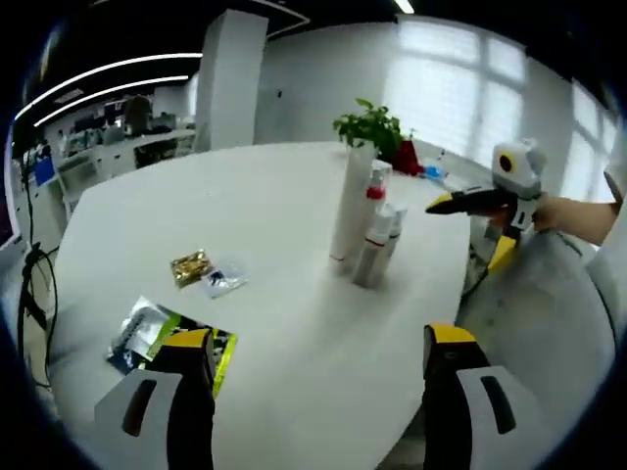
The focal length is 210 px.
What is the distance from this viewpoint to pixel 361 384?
17.6cm

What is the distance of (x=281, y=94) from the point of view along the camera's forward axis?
2.910 m

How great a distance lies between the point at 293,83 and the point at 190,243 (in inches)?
133.34

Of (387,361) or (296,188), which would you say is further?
(296,188)

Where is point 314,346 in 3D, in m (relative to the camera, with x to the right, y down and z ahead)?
(-0.003, 0.129, 0.214)

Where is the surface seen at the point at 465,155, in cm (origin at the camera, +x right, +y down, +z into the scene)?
(165.2, -87.3, 176.0)

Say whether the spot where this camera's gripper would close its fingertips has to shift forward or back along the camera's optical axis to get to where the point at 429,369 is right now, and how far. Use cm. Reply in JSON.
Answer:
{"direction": "back", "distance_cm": 5.1}

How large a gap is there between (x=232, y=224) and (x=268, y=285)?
181 millimetres

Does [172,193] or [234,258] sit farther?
[172,193]

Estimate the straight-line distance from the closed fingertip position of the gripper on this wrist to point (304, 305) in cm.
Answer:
14.6

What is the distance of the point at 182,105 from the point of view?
398.8 cm

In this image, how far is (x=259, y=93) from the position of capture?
315.6 centimetres

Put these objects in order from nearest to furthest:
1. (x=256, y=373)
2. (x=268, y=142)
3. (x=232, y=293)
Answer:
(x=256, y=373)
(x=232, y=293)
(x=268, y=142)

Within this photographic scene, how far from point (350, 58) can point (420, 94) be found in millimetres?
1101

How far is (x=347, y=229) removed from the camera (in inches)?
10.70

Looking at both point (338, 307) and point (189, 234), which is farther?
point (189, 234)

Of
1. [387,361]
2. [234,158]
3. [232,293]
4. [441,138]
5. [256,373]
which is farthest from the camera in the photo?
[441,138]

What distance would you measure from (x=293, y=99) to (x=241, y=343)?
11.435 ft

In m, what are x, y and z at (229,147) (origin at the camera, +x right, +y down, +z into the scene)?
(-1.280, -1.256, 2.652)

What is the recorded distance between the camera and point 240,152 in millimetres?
981

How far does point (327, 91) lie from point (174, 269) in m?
3.036

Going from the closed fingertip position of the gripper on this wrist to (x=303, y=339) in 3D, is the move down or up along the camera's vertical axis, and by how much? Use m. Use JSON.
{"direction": "down", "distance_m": 0.073}

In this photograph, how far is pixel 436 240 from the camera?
459 millimetres

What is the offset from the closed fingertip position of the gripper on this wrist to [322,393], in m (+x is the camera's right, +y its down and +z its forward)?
(0.008, 0.111, 0.040)

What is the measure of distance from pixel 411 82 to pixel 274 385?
2.760 m

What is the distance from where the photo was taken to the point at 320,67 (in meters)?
2.327

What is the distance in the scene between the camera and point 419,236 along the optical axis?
1.519 ft
